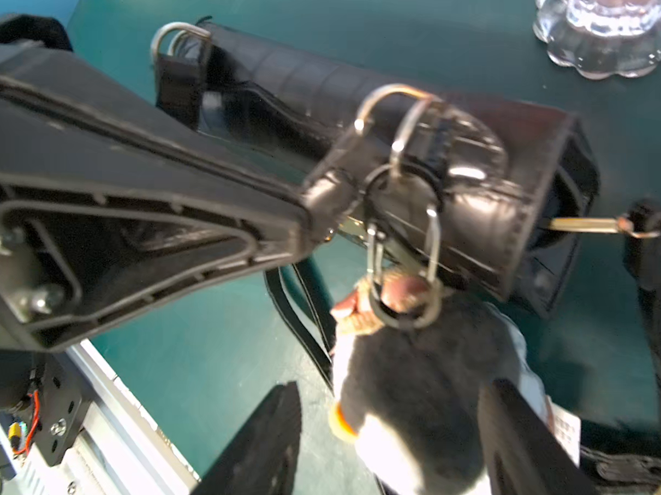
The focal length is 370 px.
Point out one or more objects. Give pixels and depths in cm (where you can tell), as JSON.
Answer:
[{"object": "silver clip", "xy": [405, 260]}, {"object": "black glossy bag", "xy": [311, 78], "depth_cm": 14.7}, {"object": "penguin decoration", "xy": [420, 385], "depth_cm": 12.0}]

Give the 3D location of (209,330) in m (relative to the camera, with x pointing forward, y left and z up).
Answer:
(0.325, 0.096, -0.061)

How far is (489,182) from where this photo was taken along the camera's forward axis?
100mm

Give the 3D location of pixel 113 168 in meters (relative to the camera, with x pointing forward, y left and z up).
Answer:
(0.098, 0.053, 0.019)

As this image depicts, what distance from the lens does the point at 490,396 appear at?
9.4 centimetres

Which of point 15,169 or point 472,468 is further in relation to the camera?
point 472,468

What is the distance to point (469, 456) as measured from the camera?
11.4 cm

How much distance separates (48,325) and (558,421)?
0.611ft

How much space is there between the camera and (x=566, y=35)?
0.193m

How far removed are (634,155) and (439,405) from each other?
17.4 centimetres

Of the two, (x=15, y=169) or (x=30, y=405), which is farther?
(x=30, y=405)

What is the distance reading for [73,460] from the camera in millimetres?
389

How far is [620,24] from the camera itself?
0.170 meters

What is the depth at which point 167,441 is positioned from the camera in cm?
33.2

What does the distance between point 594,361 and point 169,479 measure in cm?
31.6

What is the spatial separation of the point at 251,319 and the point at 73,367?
0.216m

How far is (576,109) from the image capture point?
0.197 m

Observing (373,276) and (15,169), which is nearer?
(15,169)
